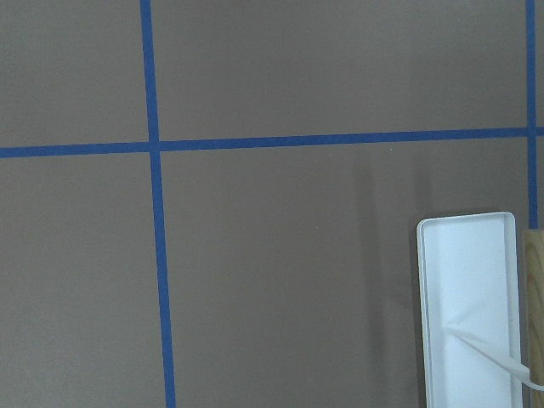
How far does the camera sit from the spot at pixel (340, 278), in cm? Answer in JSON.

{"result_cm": 42.0}

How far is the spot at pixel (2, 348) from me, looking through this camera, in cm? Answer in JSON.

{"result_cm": 39.7}

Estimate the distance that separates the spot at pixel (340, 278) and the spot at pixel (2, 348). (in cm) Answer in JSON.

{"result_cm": 35.2}

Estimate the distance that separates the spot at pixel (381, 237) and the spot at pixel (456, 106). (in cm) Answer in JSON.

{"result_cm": 16.0}

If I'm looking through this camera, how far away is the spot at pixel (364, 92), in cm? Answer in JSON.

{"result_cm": 41.1}

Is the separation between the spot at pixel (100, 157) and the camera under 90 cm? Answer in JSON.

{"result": true}

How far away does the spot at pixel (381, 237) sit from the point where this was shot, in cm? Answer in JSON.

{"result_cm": 42.1}

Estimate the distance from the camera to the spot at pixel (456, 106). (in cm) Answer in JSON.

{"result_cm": 41.9}

